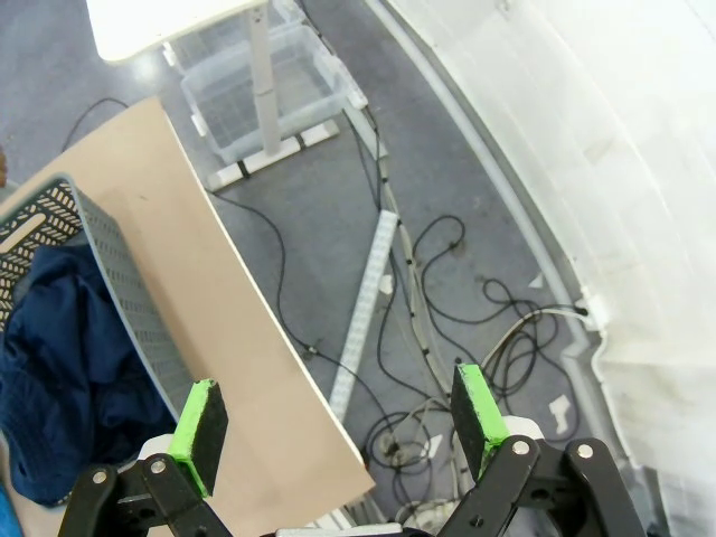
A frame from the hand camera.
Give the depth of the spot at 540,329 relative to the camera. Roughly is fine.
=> 143 cm
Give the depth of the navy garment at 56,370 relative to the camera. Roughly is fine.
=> 30 cm
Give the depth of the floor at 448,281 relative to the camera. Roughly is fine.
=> 141 cm
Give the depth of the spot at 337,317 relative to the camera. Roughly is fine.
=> 136 cm
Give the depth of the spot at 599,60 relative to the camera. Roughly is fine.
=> 82 cm
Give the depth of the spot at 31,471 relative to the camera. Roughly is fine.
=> 24 cm
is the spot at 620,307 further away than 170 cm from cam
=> Nope
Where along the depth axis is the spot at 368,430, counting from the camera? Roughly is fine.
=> 132 cm
